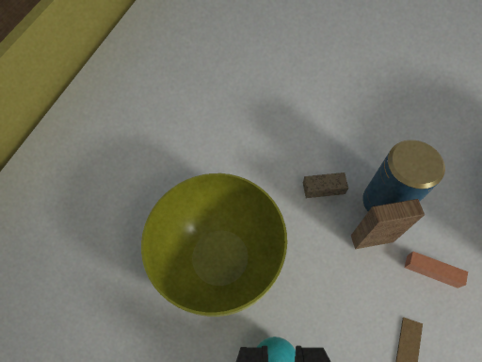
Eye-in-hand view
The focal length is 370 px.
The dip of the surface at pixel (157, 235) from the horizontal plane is 74 degrees.
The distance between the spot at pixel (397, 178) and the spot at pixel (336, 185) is 11.3 centimeters.
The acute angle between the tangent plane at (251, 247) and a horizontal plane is 37 degrees.
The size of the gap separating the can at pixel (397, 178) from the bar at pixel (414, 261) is 4.8 centimeters.
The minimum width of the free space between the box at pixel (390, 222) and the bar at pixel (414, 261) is 2.4 centimeters.
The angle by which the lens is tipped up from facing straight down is 26 degrees.
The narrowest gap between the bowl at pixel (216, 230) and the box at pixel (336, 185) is 7.8 centimeters.
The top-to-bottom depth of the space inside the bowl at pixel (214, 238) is 8.7 centimeters.
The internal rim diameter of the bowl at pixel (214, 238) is 16.6 centimeters.
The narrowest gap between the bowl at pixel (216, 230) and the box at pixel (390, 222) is 10.1 centimeters.
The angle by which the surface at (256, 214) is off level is 59 degrees.
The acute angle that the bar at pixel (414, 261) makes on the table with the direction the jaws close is 23 degrees.
